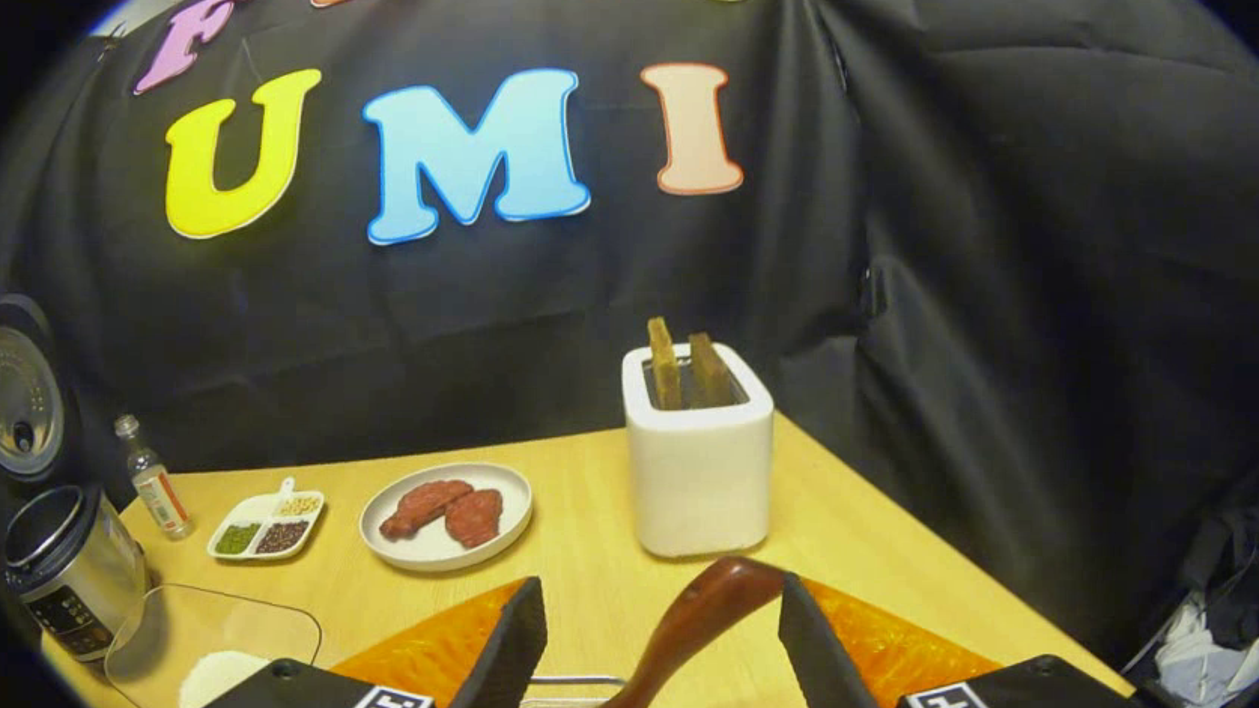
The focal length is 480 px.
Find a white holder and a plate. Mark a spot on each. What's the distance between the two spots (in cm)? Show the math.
White holder: at (700, 448), depth ≈ 36.2 cm
Plate: at (420, 553), depth ≈ 43.6 cm
Difference across the image ≈ 32.1 cm
Depth difference = 43.6 − 36.2 = 7.4 cm
Total distance = √(difference across the image² + depth difference²) = √(32.1² + 7.4²) = 32.9 cm
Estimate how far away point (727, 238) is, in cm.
81.9
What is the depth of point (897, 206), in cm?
76.4
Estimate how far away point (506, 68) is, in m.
0.62
